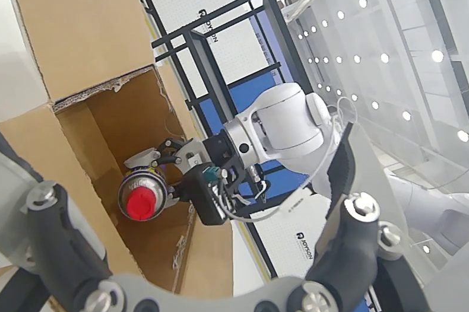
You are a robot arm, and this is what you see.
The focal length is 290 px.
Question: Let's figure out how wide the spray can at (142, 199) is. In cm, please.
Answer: roughly 6.2 cm

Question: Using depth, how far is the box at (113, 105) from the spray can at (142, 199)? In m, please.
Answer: Close to 0.238 m.

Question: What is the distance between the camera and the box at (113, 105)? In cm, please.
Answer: Somewhere near 53.3 cm.

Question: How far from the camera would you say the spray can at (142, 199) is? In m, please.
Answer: 0.352 m, roughly.

